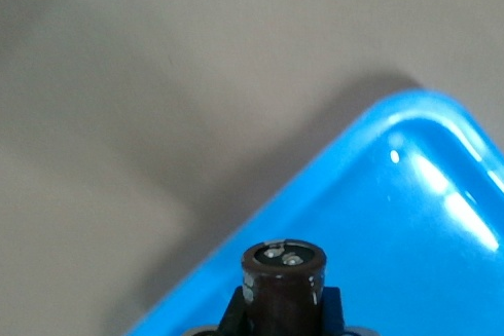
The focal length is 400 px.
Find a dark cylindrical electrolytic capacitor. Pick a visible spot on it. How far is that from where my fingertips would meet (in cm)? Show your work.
Where the fingertips would meet: pixel (286, 324), depth ≈ 16.4 cm
Dark cylindrical electrolytic capacitor: pixel (284, 269), depth ≈ 12.8 cm
Ahead = object depth - fingertip depth = 12.8 - 16.4 = -3.6 cm
Right of the fingertips ≈ 0.2 cm
Down from the fingertips ≈ -3.1 cm
Straight-line distance = √(ahead² + right² + down²) = √((-3.6)² + 0.2² + (-3.1)²) = 4.8 cm
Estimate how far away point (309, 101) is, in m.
0.22
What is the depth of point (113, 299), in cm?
24.9
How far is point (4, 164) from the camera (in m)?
0.22
